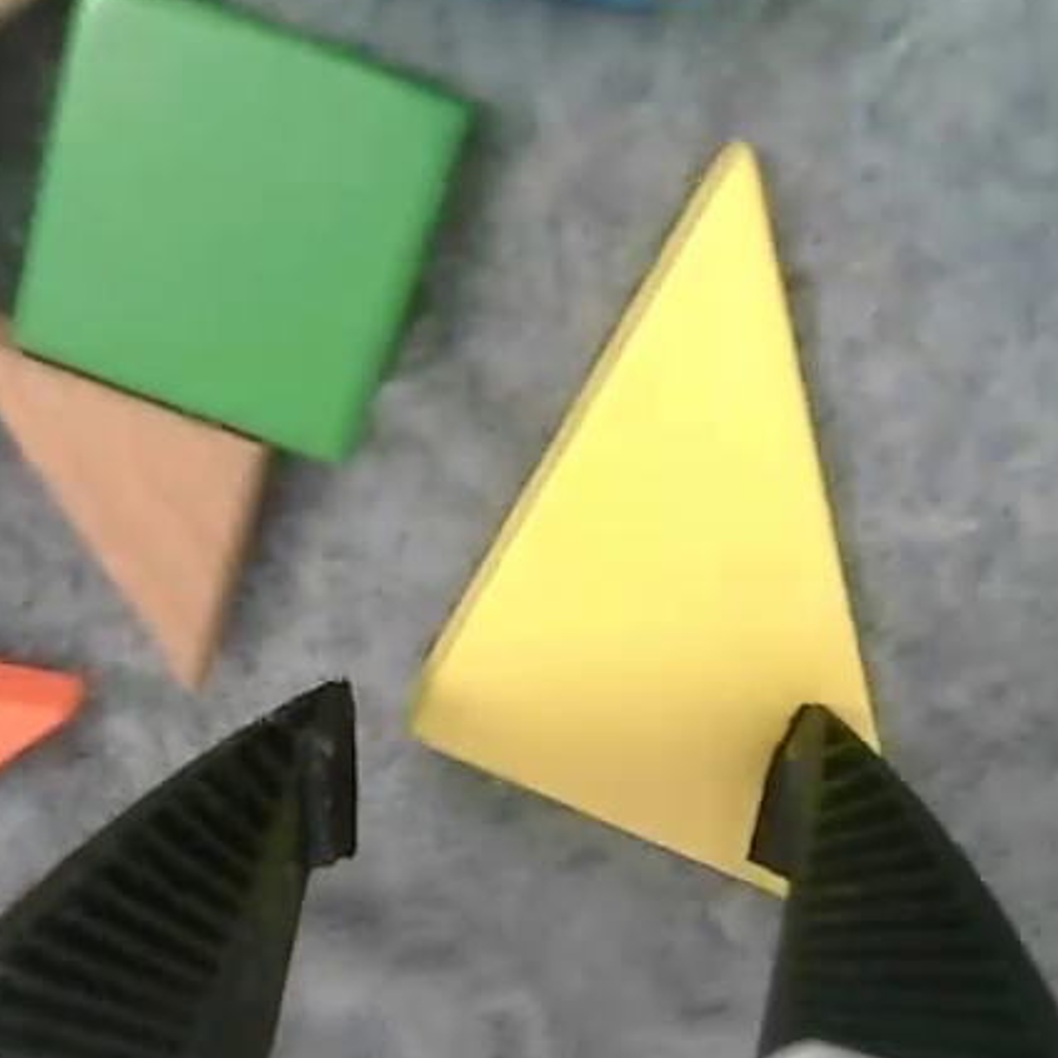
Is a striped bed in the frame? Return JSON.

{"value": false}

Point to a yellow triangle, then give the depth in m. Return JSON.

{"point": [672, 545], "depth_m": 0.127}

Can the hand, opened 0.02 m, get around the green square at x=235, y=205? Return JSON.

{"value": false}

